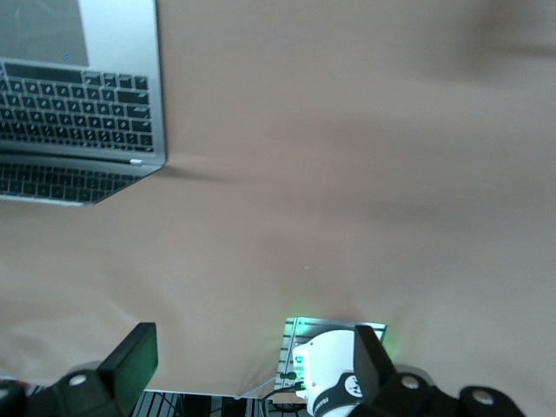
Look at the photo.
In this image, the depth of the surface at 3,221 is roughly 53.3 centimetres.
In this image, the depth of the surface at 330,330 is roughly 65.4 centimetres.
In this image, the depth of the surface at 57,234 is roughly 54.6 centimetres.
